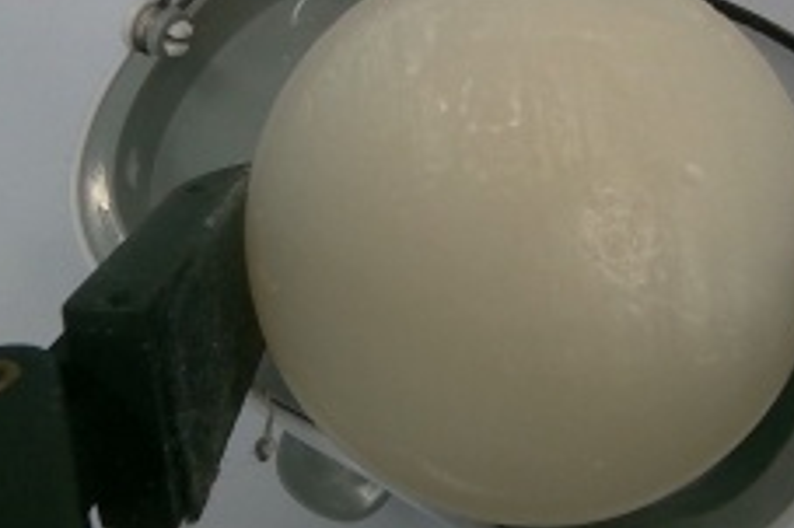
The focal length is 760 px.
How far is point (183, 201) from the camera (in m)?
0.09
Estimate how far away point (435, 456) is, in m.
0.08
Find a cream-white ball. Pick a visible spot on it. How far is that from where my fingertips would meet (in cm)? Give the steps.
Where the fingertips would meet: pixel (520, 218), depth ≈ 11.2 cm
Cream-white ball: pixel (533, 229), depth ≈ 7.5 cm
Ahead = object depth - fingertip depth = 7.5 - 11.2 = -3.7 cm
Right of the fingertips ≈ -0.2 cm
Down from the fingertips ≈ -0.1 cm
Straight-line distance = √(ahead² + right² + down²) = √((-3.7)² + (-0.2)² + (-0.1)²) = 3.7 cm
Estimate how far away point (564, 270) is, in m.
0.07
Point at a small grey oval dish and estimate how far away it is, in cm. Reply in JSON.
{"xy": [159, 106], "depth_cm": 13.4}
